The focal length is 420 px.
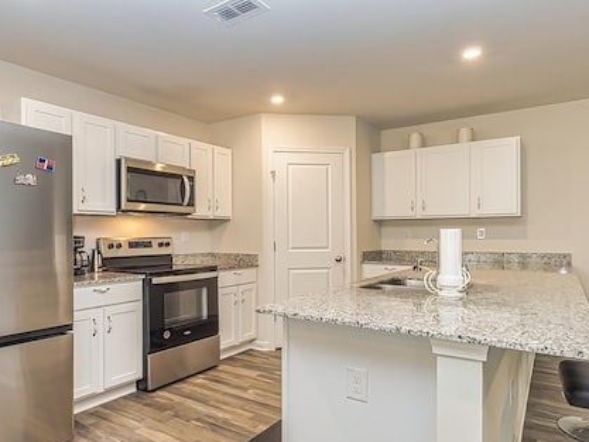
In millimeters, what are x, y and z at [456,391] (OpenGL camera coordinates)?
(498, -532, -1334)

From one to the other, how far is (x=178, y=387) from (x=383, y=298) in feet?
6.69

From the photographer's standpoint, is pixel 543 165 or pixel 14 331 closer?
pixel 14 331

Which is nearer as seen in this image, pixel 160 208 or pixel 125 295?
pixel 125 295

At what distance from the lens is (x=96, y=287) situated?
2.76 meters

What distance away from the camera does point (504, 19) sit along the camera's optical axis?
8.68 ft

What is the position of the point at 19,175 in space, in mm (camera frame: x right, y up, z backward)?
(-1408, 230, -2064)

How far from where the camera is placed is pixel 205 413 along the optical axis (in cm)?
274

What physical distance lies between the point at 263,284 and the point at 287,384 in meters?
2.58

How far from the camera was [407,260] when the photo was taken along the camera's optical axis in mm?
4913

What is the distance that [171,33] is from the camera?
2606mm

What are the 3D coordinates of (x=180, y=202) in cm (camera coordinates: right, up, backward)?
(-104, 16, -378)

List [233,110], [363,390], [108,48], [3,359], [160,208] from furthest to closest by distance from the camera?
[233,110], [160,208], [108,48], [3,359], [363,390]

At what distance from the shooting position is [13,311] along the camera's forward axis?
2.00 m

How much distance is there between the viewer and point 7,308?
198cm

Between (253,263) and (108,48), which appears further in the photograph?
(253,263)

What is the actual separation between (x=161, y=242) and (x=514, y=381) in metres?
3.02

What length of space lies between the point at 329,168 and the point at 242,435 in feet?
9.44

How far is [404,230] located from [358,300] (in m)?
3.42

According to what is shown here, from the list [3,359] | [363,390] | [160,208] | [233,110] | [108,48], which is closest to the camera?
[363,390]

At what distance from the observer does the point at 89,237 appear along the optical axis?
11.1ft

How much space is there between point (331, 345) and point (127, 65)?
253cm

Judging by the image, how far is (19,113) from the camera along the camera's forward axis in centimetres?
275
